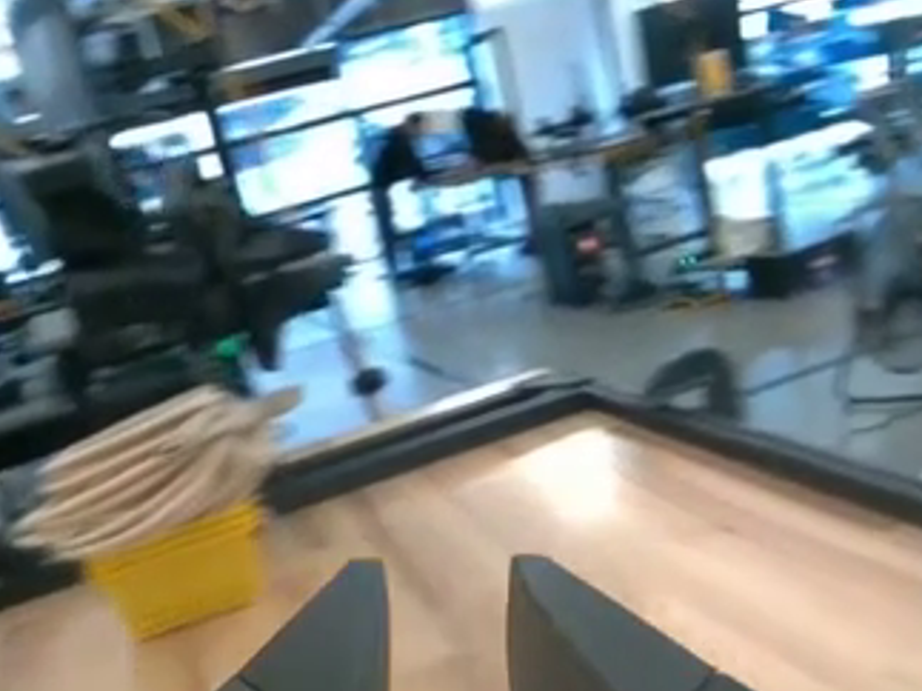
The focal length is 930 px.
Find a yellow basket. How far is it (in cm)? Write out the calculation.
Pixel: (178, 578)
Edges: (114, 603), (258, 549)
Apparent size = √((258 − 114)² + (603 − 549)²) = 154 px
Physical size ≈ 9.9 cm
Distance = focal length × physical size / apparent size = 930 × 9.9 / 154 = 59.8 cm
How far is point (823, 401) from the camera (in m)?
3.181
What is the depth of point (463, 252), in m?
5.757
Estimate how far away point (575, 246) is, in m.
5.323
